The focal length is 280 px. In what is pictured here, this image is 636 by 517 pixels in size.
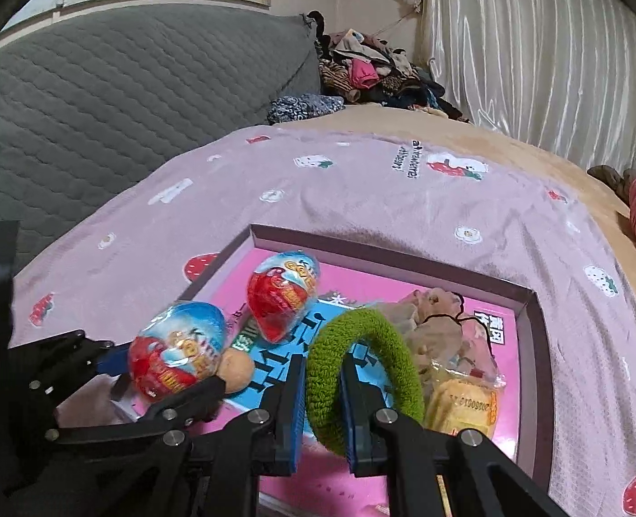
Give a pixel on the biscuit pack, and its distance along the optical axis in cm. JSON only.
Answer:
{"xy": [462, 404], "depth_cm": 12.0}

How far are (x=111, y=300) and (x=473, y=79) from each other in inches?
94.66

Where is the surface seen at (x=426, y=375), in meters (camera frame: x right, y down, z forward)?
(0.066, 0.070, 0.148)

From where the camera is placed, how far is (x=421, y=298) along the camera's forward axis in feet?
0.657

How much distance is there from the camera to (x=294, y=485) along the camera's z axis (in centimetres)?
12.6

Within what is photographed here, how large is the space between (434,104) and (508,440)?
1.882 m

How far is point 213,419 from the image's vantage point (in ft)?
0.530

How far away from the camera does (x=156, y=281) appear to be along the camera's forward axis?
0.273 m

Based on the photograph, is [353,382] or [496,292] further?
[496,292]

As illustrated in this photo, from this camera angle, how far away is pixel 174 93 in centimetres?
62.5

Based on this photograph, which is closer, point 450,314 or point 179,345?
point 179,345

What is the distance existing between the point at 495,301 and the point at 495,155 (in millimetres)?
680

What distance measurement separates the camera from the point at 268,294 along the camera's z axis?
19.5cm

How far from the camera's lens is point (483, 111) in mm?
1646

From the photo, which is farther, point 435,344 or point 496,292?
point 496,292

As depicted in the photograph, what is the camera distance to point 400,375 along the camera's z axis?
0.407 feet

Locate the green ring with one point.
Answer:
(372, 337)

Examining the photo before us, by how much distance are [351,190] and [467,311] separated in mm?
243

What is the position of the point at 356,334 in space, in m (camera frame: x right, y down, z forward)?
(0.017, 0.034, 0.120)
